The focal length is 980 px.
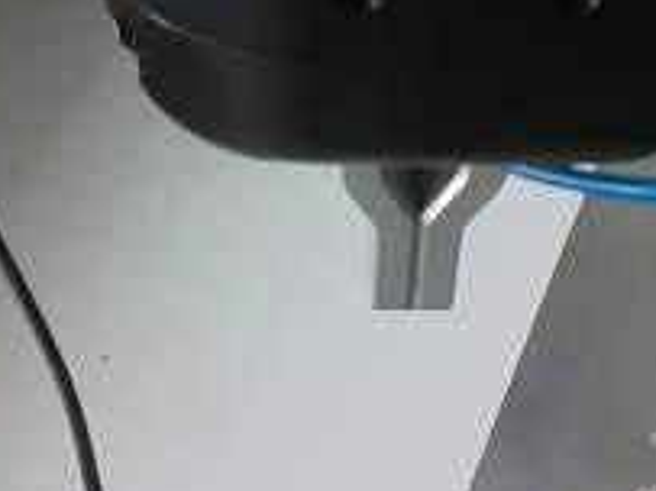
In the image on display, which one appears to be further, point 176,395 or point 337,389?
point 176,395

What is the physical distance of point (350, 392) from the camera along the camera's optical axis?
1174 mm

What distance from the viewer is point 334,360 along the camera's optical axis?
121.8 centimetres

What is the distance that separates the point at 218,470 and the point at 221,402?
0.323 ft

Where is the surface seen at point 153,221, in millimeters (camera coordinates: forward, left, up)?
(1552, 275, 38)

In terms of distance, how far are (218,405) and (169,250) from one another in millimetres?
336

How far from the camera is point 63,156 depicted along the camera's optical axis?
5.881ft

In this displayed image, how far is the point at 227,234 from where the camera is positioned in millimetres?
1464

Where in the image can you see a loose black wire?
[17, 282]

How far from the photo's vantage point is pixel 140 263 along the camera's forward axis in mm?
1493

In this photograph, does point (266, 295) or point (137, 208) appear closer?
point (266, 295)

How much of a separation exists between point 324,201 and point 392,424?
424 mm

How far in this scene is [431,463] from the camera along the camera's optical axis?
3.501 feet

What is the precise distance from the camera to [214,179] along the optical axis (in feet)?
5.16

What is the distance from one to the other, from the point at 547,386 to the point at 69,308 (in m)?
1.26

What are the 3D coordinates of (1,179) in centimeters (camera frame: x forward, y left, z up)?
(180.9, 59.7, 12.2)

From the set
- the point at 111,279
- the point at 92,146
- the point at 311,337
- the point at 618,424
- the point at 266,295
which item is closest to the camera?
the point at 618,424

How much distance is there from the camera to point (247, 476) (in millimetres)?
1145
